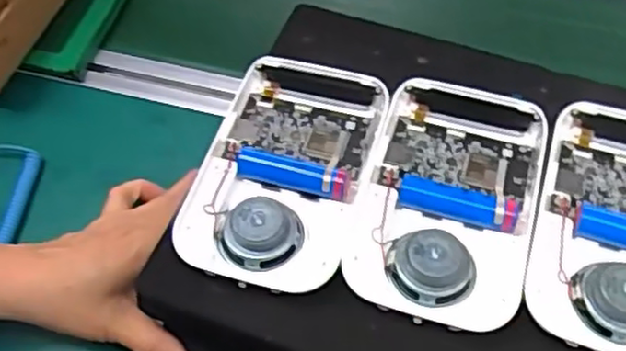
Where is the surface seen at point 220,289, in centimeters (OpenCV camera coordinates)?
(-5.1, 6.3, 38.2)

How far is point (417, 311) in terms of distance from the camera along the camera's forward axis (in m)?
0.360

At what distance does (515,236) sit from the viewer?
0.388 meters

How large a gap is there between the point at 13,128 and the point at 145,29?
0.138 meters

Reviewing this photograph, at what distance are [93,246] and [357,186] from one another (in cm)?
17.4

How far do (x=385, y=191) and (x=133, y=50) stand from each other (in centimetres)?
29.0

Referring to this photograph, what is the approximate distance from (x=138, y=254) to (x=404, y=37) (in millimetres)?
234

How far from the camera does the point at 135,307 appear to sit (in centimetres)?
43.9

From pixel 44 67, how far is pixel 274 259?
12.13 inches

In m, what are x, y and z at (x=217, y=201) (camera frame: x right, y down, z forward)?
(-0.055, 0.015, 0.404)

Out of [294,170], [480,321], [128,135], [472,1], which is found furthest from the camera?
[472,1]

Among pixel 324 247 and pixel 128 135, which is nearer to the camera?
pixel 324 247

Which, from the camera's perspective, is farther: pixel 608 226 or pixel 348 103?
pixel 348 103

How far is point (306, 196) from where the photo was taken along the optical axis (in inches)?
16.10

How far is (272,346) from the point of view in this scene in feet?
1.230

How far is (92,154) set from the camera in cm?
52.6

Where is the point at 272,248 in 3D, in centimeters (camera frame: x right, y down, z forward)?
(-2.2, 4.0, 37.7)

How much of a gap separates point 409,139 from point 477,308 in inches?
4.58

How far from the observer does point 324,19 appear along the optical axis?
0.498 m

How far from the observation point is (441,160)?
0.419 m

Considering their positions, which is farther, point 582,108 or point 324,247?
point 582,108

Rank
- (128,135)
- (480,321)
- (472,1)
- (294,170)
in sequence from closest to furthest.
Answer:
(480,321)
(294,170)
(128,135)
(472,1)

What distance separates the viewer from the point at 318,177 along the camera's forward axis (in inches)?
15.84
